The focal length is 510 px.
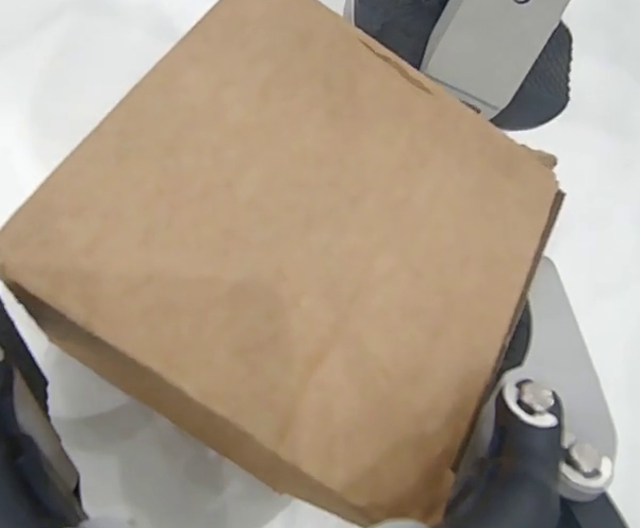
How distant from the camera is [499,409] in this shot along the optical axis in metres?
0.09

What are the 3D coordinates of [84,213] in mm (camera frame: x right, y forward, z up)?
(-41, 85, 9)

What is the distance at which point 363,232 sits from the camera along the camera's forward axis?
0.327 feet

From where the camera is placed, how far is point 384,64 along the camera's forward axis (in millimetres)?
114

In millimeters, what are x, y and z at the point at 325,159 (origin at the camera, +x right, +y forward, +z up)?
(1, 101, 21)

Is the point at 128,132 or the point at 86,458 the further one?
the point at 86,458

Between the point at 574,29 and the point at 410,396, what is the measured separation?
0.862ft

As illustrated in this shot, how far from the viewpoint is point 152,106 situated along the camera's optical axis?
0.317 feet

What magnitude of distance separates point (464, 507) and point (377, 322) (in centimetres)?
3.3

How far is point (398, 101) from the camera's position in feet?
0.36

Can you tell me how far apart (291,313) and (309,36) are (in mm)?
60

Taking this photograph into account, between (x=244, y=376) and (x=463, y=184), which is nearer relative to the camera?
(x=244, y=376)

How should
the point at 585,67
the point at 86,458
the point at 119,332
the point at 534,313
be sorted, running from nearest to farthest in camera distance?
the point at 119,332
the point at 534,313
the point at 86,458
the point at 585,67

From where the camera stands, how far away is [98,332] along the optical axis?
8.0cm

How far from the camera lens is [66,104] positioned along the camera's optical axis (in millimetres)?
160

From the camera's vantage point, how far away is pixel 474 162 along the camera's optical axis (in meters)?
0.11

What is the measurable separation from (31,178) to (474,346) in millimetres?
135

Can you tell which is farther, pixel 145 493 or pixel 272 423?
pixel 145 493

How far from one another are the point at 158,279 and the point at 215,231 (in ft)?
0.04

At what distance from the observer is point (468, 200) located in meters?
0.11

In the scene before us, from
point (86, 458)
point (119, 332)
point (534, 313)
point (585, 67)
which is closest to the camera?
point (119, 332)

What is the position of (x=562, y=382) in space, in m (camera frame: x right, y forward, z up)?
(0.043, 0.096, -0.021)

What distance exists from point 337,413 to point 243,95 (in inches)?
2.46
